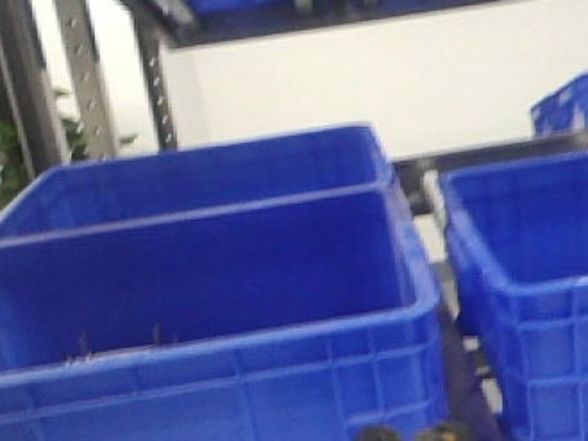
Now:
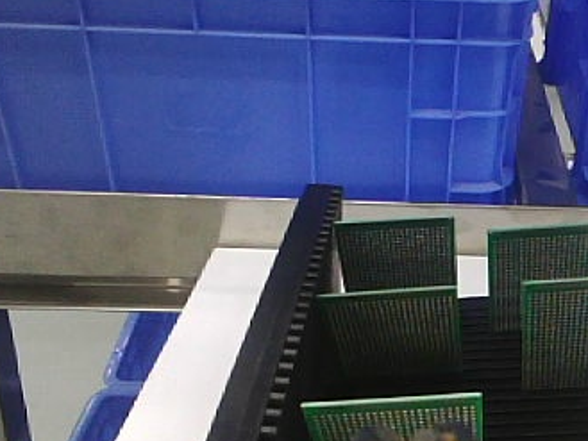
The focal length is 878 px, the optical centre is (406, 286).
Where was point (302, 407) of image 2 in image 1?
out of view
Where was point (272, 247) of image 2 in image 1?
out of view
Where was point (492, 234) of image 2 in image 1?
out of view
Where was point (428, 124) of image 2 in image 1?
[361, 426]
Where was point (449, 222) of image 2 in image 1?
out of view
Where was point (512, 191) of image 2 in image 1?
out of view
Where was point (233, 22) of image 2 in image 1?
[169, 380]
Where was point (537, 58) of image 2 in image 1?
[455, 312]
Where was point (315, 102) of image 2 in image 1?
[255, 430]
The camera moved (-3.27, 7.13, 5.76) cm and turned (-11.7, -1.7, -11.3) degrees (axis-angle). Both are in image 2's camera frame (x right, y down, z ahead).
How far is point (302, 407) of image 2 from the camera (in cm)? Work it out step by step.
Same point in image 1: out of view, so can't triangulate
Depth by eye ≈ 29.4 cm
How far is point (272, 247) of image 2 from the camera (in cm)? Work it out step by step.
Same point in image 1: out of view, so can't triangulate
Depth by eye ≈ 60.8 cm
